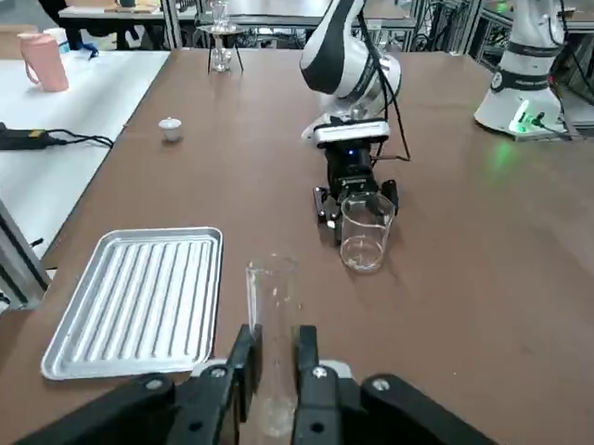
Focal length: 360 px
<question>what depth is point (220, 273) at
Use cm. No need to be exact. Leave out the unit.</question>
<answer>55</answer>
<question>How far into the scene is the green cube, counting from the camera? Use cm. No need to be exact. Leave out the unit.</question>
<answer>Not in the image</answer>
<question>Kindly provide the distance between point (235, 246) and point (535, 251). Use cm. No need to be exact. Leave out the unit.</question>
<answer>51</answer>
